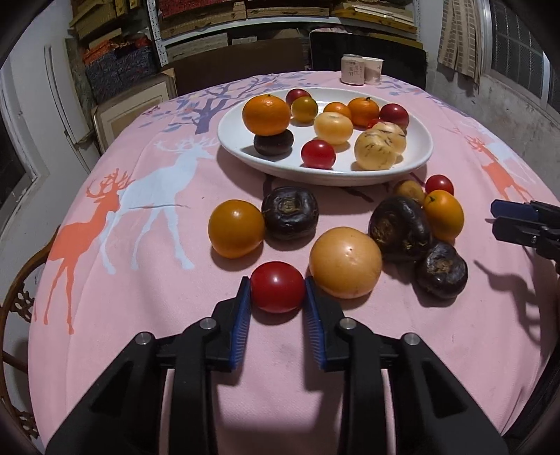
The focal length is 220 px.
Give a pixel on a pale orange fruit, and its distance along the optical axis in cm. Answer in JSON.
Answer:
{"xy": [345, 263], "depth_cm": 10.5}

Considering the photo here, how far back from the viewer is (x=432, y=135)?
10.03 inches

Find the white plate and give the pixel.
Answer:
(417, 154)

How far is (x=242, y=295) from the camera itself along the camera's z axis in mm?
100

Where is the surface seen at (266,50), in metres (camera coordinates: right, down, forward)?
(-0.064, -1.117, 0.990)

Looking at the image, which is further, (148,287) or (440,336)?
(148,287)

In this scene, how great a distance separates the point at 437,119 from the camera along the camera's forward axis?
0.30 m

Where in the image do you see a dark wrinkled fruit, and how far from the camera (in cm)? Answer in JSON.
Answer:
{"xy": [289, 212], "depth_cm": 14.5}

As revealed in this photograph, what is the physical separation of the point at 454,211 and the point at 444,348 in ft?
0.31

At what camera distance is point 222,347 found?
68mm

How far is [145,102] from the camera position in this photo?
980 mm

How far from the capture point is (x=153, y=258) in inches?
5.79

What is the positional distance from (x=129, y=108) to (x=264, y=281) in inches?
59.27

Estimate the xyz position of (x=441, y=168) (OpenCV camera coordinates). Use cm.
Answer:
(20.0, -7.6, 19.7)

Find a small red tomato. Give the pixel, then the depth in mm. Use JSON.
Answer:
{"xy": [277, 287], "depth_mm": 105}

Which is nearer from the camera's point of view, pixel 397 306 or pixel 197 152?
pixel 397 306

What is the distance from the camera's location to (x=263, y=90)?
44.9 cm

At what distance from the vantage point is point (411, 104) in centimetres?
35.3

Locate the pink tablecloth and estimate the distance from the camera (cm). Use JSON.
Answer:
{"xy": [140, 280], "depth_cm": 13.6}

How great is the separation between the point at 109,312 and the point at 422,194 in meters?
0.27

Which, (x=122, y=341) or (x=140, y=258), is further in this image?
(x=140, y=258)

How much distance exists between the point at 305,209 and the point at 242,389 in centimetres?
11.8
